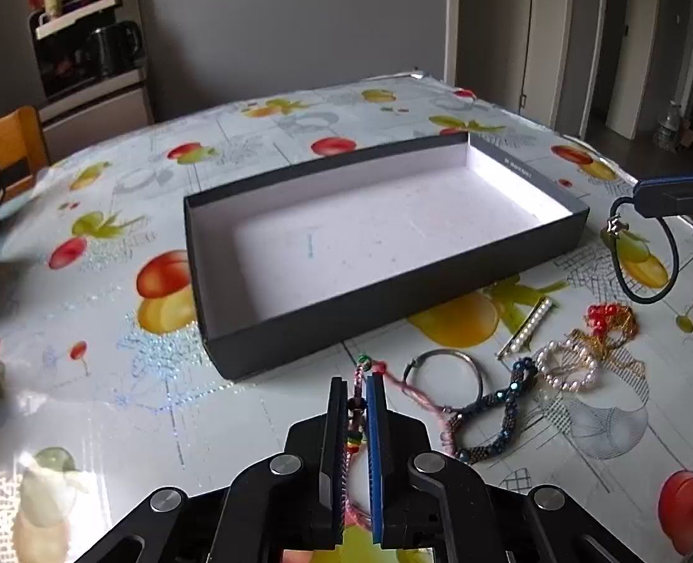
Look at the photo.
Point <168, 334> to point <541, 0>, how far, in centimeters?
I get 260.8 cm.
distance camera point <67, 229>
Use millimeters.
The camera is 371 mm from point <67, 229>.
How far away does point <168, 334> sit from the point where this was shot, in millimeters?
Close to 249 mm.
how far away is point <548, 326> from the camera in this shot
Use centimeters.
Its depth is about 23.4 cm.
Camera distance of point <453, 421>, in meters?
It's roughly 0.185 m from the lens.
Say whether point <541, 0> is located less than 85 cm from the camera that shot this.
nope
